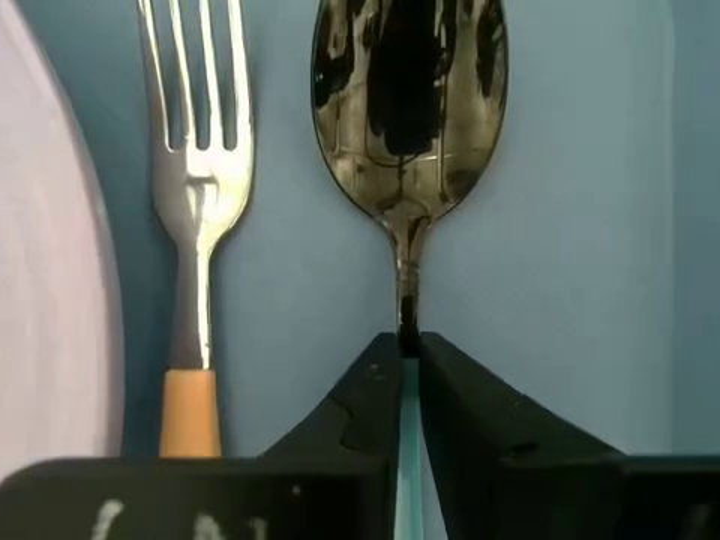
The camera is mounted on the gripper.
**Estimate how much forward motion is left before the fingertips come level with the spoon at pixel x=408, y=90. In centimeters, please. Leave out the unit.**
1.4

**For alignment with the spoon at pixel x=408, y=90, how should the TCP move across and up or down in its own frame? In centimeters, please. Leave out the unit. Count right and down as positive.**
-0.1, -5.7

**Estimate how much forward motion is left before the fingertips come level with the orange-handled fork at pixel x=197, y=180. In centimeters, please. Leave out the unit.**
1.7

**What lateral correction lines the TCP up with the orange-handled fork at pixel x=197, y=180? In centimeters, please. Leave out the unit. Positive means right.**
-4.9

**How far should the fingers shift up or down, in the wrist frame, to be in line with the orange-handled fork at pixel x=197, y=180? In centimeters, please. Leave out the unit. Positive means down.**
-3.7

